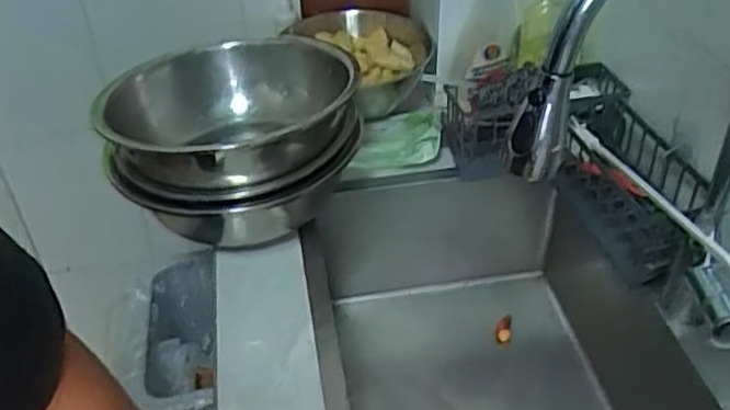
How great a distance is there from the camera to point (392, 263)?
1.08m

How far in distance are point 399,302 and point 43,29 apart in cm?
74.2

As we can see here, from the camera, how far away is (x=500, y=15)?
1.05 m

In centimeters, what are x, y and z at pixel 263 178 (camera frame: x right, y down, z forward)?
(-11.2, -3.0, 80.2)

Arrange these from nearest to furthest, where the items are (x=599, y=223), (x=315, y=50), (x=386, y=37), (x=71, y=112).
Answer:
(x=599, y=223), (x=315, y=50), (x=386, y=37), (x=71, y=112)

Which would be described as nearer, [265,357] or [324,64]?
[265,357]

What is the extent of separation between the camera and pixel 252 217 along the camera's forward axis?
2.715ft

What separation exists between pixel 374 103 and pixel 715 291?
1.737 ft

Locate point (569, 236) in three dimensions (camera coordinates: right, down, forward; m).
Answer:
(0.286, 0.044, 1.018)

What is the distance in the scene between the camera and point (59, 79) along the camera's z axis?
1.25 meters

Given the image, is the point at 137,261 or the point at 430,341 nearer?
the point at 430,341

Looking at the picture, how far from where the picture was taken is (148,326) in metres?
0.92

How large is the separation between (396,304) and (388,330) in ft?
0.15

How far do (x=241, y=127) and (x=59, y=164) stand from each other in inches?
19.82

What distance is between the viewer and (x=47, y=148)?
1.30 metres

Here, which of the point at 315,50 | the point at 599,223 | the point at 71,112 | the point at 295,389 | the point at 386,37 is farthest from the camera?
the point at 71,112

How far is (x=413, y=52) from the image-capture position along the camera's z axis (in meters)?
1.15

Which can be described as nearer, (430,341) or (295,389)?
(295,389)

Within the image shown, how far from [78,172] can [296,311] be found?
2.220 feet

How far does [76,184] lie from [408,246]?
2.097ft

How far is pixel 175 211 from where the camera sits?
2.644 ft

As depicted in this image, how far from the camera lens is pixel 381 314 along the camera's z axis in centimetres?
105.6

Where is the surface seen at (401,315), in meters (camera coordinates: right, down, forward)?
(0.053, 0.160, 1.058)
